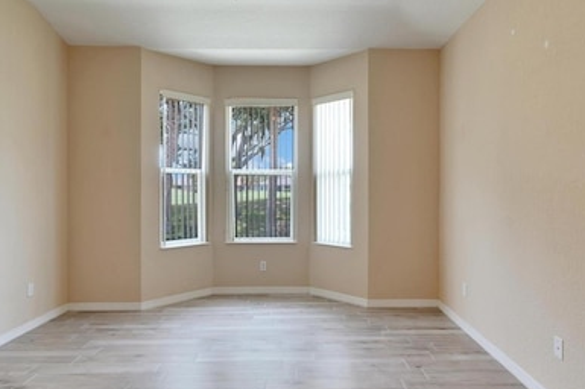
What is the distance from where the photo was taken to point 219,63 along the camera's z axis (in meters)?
4.81

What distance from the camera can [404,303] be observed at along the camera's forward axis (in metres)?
4.21

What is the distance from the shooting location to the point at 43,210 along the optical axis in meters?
3.91

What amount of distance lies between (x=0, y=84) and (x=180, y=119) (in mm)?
1703

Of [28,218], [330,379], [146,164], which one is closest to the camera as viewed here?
[330,379]

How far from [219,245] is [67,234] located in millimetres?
1583

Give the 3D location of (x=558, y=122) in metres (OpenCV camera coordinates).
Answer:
(1.47, -0.40, 2.17)

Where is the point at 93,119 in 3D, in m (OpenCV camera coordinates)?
(-2.03, -0.77, 4.31)

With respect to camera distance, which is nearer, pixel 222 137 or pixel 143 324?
pixel 143 324

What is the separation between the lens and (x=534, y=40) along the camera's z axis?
2427 millimetres

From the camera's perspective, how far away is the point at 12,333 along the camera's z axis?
11.3 ft

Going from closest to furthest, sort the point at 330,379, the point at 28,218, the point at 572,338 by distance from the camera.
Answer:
the point at 572,338, the point at 330,379, the point at 28,218

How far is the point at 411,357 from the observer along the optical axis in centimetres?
290

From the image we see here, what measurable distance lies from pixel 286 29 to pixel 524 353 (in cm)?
328

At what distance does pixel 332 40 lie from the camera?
13.3 ft

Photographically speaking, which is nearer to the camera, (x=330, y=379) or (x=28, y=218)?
(x=330, y=379)

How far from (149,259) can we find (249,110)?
6.83 ft

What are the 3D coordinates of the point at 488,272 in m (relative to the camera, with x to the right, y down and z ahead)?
(1.52, 0.61, 3.04)

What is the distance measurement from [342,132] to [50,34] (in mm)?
3041

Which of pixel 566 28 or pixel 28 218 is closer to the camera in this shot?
pixel 566 28

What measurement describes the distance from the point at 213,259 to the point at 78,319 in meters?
1.52

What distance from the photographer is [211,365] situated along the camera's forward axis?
2.86 metres

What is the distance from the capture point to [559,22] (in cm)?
217
